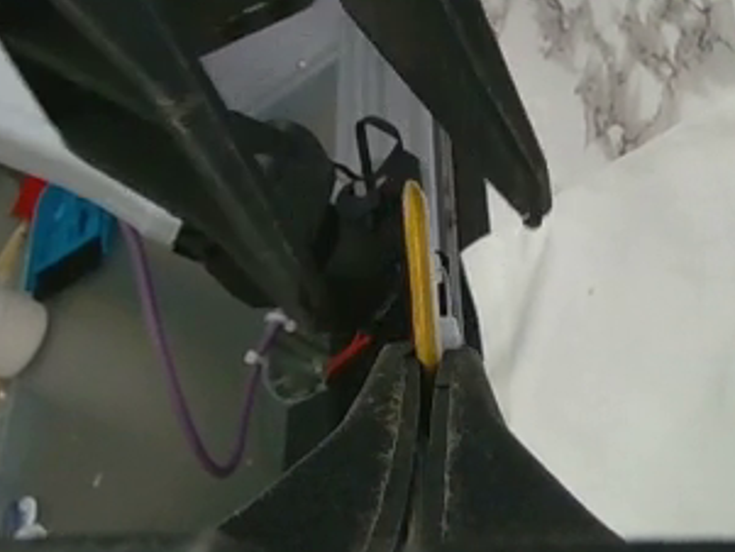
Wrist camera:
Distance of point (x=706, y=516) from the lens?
37.9 centimetres
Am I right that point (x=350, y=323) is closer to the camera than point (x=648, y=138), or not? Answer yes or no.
No
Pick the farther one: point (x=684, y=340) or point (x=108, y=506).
Point (x=108, y=506)
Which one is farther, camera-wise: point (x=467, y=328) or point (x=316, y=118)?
Point (x=316, y=118)
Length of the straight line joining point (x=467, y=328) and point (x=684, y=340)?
15.0 centimetres
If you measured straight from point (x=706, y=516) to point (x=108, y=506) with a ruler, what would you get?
47.0 centimetres
